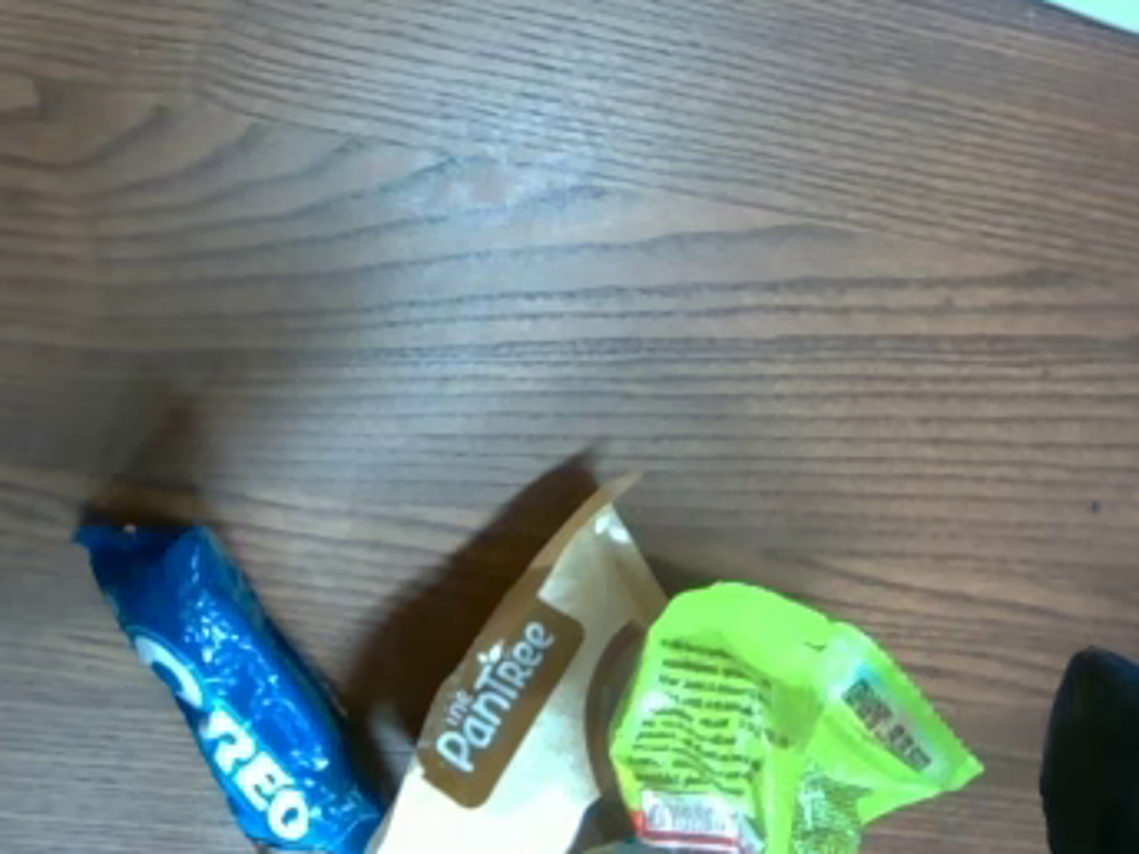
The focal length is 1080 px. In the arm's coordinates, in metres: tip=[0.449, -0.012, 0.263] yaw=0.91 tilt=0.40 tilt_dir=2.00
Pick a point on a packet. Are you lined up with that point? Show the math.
Packet: pixel (504, 786)
Spot straight below the gripper: (302, 350)
Gap right in the image ≈ 0.059 m
Gap up in the image ≈ -0.131 m
Image right, in the arm's axes = (cos(yaw), sin(yaw)) = (cos(0.91), sin(0.91)) = (0.614, 0.790)
Image up, in the arm's axes = (-sin(yaw), cos(yaw)) = (-0.790, 0.614)
Move = gap right × image right + gap up × image up = 0.059 × (0.614, 0.790) + (-0.131) × (-0.790, 0.614) = (0.140, -0.034) m
New position = tip + move = (0.449, -0.012) + (0.140, -0.034) = (0.589, -0.046) m
Length of the move = √(0.140² + (-0.034)²) = 0.144 m
Lined up (within 0.02 m)? 0.144 ≥ 0.02, so no
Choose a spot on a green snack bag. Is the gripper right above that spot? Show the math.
Green snack bag: pixel (783, 739)
Spot straight below the gripper: (302, 350)
Gap right in the image ≈ 0.134 m
Gap up in the image ≈ -0.105 m
Image right, in the arm's axes = (cos(yaw), sin(yaw)) = (cos(0.91), sin(0.91)) = (0.614, 0.790)
Image up, in the arm's axes = (-sin(yaw), cos(yaw)) = (-0.790, 0.614)
Move = gap right × image right + gap up × image up = 0.134 × (0.614, 0.790) + (-0.105) × (-0.790, 0.614) = (0.165, 0.041) m
New position = tip + move = (0.449, -0.012) + (0.165, 0.041) = (0.614, 0.029) m
Length of the move = √(0.165² + 0.041²) = 0.170 m
Lined up (within 0.02 m)? 0.170 ≥ 0.02, so no
